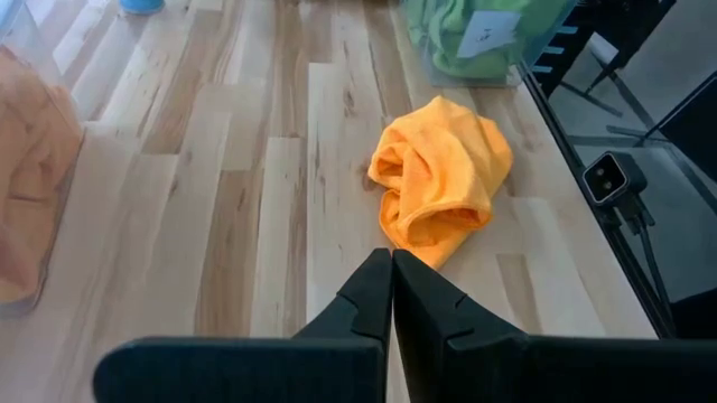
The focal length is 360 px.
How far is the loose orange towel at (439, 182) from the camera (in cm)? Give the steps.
Physical size: about 13.6 cm
Opposite edges: (374, 150), (492, 209)
Size in pixels = sqrt((492 - 374)^2 + (209 - 150)^2) = 132 px
Distance = focal length * physical size / size in pixels = 360 * 13.6 / 132 = 37.1 cm
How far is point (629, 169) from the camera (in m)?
0.375
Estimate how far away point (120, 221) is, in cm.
32.3
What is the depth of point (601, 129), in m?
1.952
